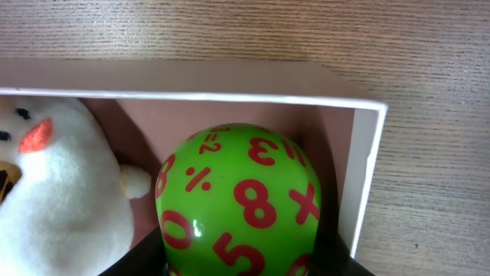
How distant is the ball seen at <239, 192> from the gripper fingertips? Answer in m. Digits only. 0.034
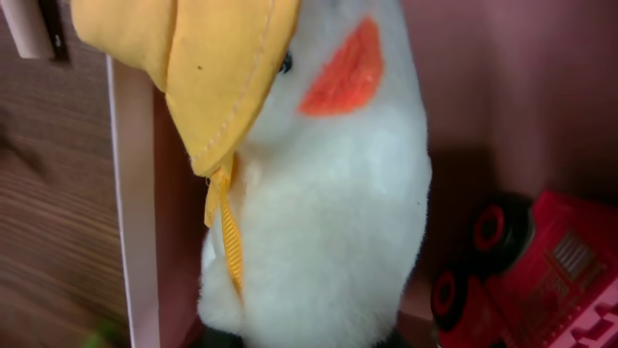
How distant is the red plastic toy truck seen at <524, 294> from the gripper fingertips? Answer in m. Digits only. 0.084
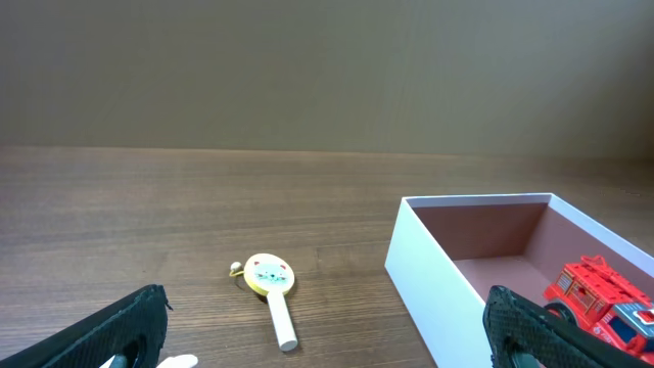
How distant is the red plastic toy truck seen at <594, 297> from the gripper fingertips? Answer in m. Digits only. 0.291
